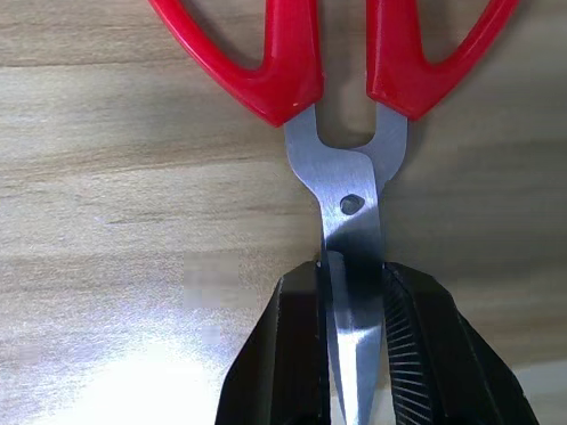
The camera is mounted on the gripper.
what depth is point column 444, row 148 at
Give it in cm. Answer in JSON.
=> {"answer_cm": 10.0}
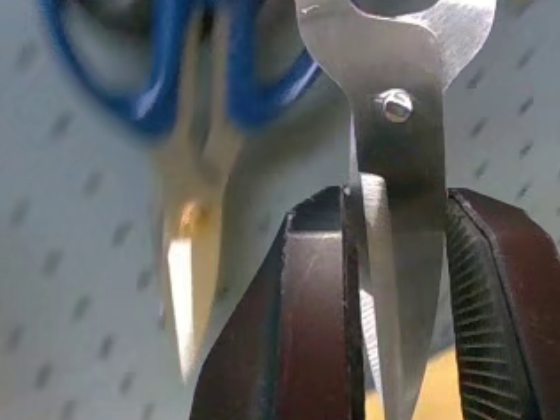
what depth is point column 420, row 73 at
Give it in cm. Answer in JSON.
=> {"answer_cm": 9.7}
